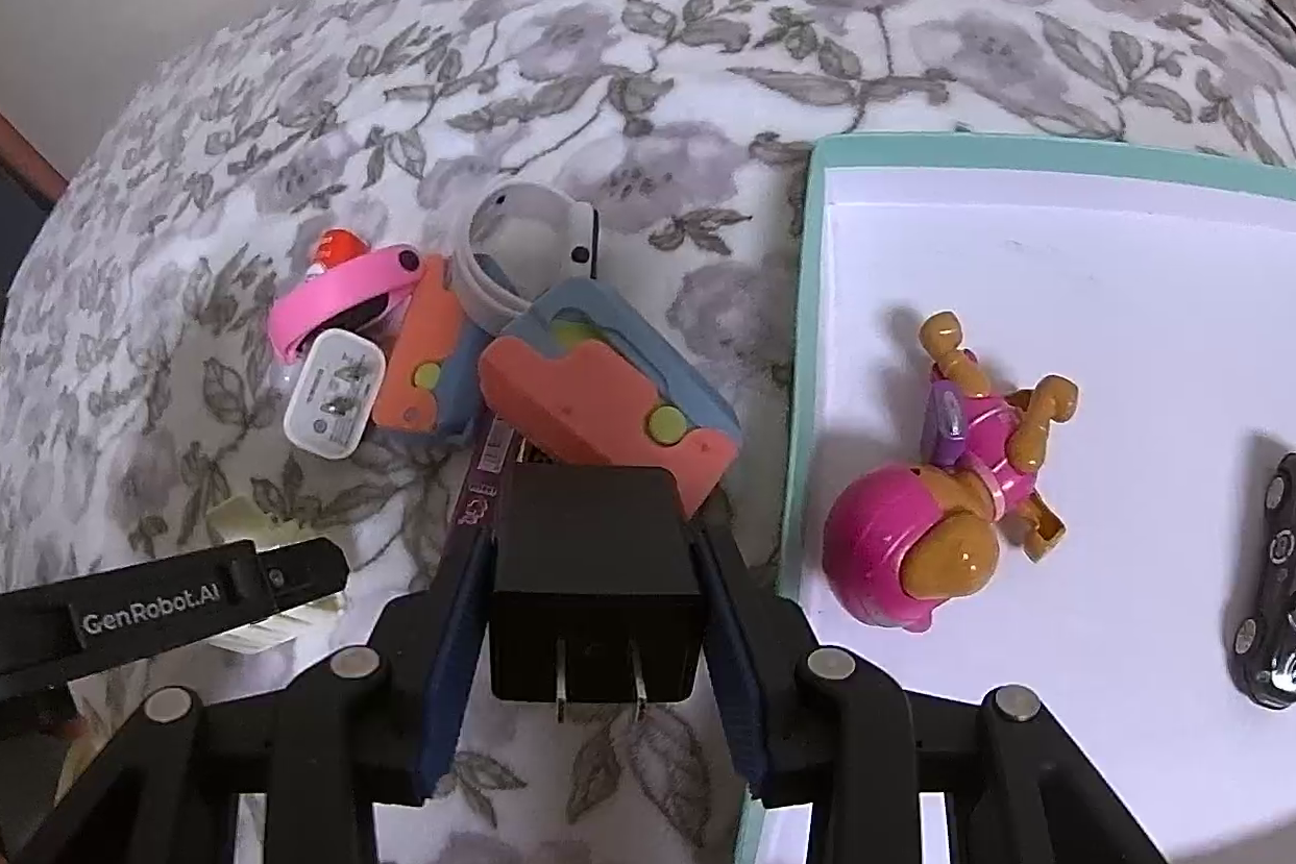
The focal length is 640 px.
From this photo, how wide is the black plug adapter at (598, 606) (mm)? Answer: Approximately 33 millimetres.
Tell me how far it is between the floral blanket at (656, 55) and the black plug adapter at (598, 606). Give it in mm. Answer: Approximately 258 millimetres.
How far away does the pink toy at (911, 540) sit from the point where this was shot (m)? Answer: Approximately 0.117 metres.
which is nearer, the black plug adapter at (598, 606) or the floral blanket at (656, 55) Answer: The black plug adapter.
